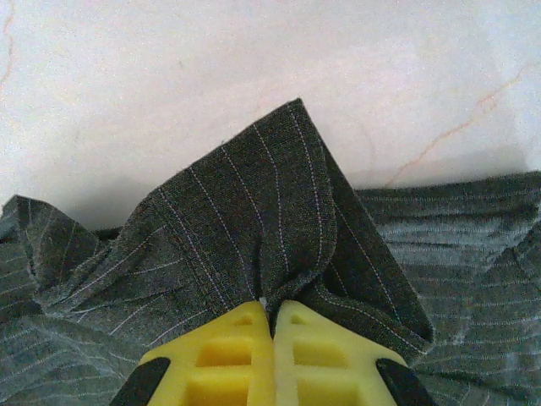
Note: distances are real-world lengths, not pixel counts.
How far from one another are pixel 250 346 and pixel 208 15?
0.638 ft

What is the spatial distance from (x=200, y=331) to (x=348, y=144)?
0.157 metres

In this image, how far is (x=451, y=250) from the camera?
0.651ft

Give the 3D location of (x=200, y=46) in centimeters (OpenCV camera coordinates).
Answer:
(-4.2, -9.5, 20.1)

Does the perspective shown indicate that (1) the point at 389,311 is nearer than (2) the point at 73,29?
Yes

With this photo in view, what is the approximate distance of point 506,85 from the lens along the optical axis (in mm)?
187

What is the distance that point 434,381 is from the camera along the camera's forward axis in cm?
21.4

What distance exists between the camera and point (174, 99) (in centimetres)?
20.9

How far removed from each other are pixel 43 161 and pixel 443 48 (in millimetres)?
264

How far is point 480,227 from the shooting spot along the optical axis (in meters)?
0.182

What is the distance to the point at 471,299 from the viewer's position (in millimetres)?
207

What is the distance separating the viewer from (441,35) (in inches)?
7.33

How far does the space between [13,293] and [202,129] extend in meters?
0.169

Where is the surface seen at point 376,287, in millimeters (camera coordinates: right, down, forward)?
(33, 25, 100)

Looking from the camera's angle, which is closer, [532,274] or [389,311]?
[389,311]

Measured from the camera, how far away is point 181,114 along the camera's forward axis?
0.210 meters
